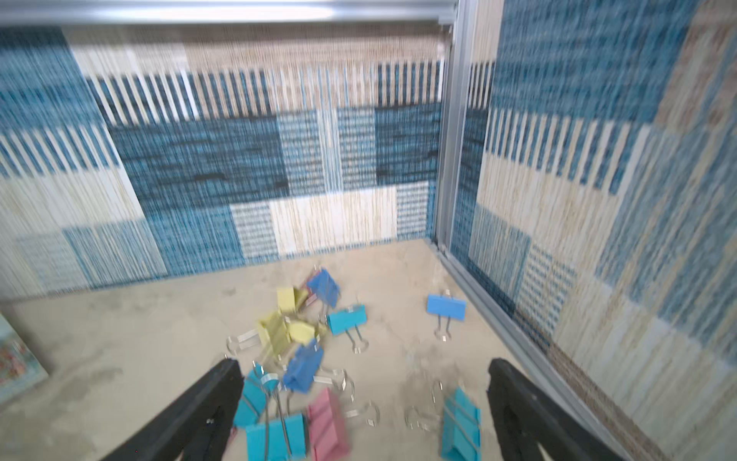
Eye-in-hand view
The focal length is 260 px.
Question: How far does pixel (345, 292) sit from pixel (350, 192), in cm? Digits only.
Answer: 19.1

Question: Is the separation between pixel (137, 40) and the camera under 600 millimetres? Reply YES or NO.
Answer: YES

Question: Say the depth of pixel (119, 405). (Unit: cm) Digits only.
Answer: 28.6

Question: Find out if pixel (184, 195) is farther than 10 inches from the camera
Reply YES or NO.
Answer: YES

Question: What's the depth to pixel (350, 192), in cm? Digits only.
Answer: 52.3

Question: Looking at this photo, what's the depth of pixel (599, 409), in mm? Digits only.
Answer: 287

